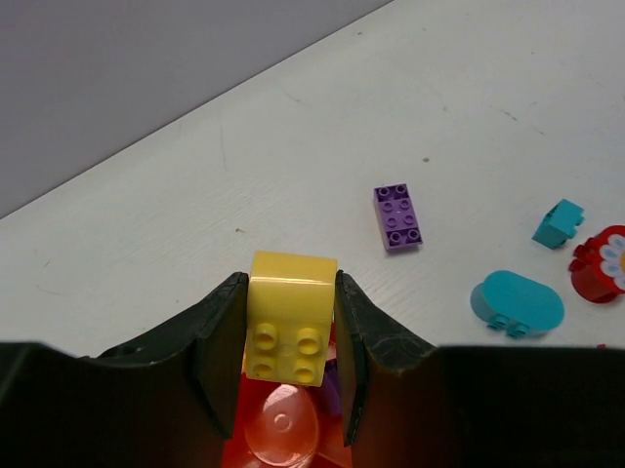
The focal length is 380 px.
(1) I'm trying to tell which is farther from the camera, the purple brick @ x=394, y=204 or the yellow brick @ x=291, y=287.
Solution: purple brick
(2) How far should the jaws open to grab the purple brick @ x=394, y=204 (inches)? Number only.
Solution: 1.3
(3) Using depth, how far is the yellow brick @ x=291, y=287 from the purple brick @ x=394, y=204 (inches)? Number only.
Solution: 9.6
